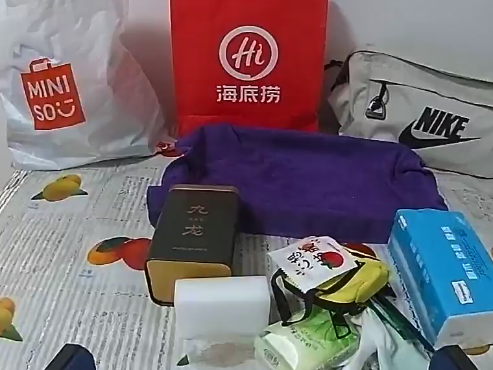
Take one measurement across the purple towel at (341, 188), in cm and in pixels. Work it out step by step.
Actual span ≈ 36.1 cm
Opposite edges: (164, 172), (440, 197)
Span in the image = √((440 − 164)² + (197 − 172)²) = 277 px
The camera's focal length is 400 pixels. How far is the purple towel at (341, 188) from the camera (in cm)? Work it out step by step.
Depth = focal length × actual span ÷ span in the image = 400 × 36.1 ÷ 277 = 52.1 cm
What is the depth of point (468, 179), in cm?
60.9
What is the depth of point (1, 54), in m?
0.425
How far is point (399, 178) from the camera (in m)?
0.558
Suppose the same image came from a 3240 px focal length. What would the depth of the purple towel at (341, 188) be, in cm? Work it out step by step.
Depth = focal length × actual span ÷ span in the image = 3240 × 36.1 ÷ 277 = 422.3 cm
